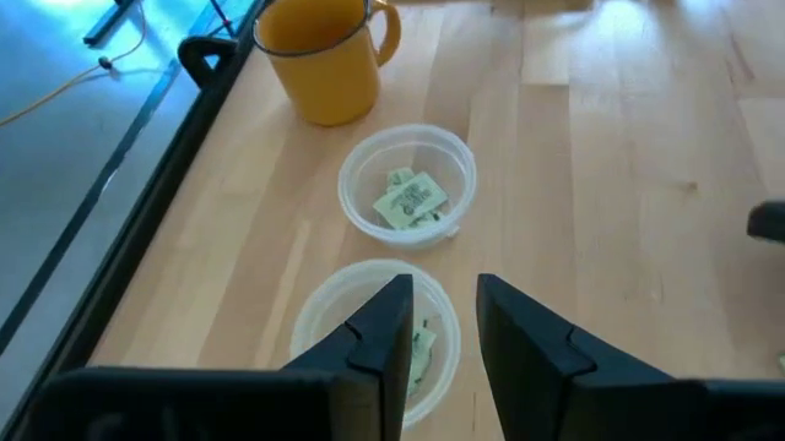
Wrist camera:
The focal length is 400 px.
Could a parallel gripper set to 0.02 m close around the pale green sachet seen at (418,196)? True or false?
false
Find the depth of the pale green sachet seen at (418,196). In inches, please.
13.3 in
